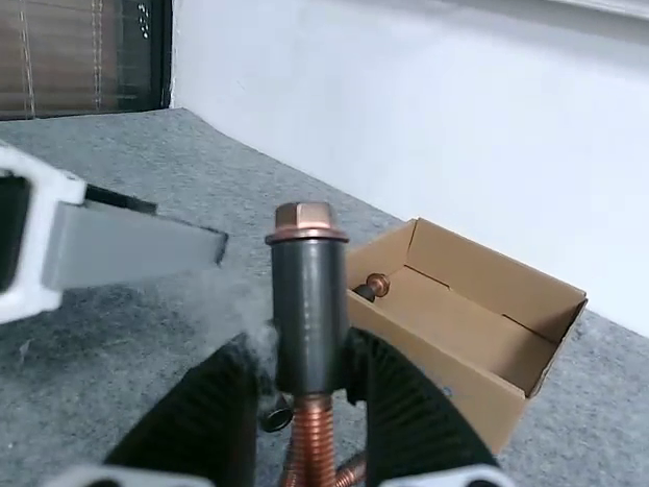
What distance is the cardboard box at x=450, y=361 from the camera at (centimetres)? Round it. 26 cm.
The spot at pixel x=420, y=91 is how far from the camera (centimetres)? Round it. It's 48 cm away.
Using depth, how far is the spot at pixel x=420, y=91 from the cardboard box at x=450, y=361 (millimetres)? Around 310 mm.
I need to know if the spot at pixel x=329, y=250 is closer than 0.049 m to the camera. No
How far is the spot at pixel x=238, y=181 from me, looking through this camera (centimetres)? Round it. I'd say 54 cm.
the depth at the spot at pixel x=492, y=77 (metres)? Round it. Roughly 0.43 m from the viewpoint.
